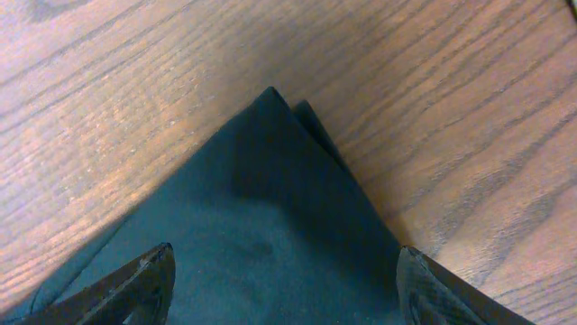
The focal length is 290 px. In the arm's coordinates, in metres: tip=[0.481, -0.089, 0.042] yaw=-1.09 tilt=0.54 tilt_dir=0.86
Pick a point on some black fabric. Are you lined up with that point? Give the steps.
Black fabric: pixel (261, 212)
Where the gripper would land: (307, 240)
Offset right in the picture ≈ -0.023 m
Offset up in the picture ≈ 0.013 m
Picture right, in the arm's axes = (cos(yaw), sin(yaw)) = (cos(-1.09), sin(-1.09)) = (0.462, -0.887)
Picture up, in the arm's axes = (-sin(yaw), cos(yaw)) = (0.887, 0.462)
Move = offset right · picture right + offset up · picture up = -0.023 · (0.462, -0.887) + 0.013 · (0.887, 0.462) = (0.001, 0.026) m
Goal = tip + move = (0.481, -0.089) + (0.001, 0.026) = (0.482, -0.063) m
Length of the move = √(0.001² + 0.026²) = 0.026 m
Lined up (within 0.02 m)? 0.026 ≥ 0.02, so no
